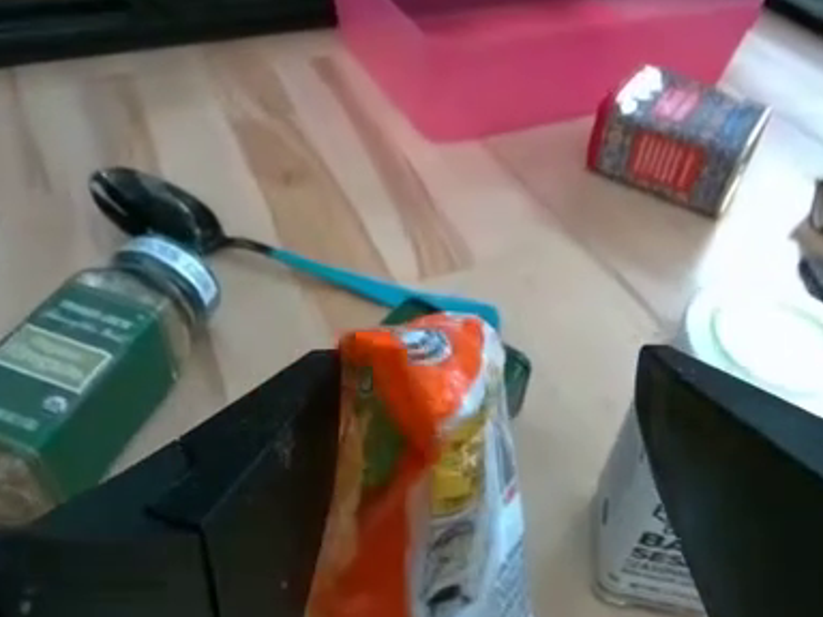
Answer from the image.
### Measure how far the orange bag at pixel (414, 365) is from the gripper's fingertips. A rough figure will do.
2 cm

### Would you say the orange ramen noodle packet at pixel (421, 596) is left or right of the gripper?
left

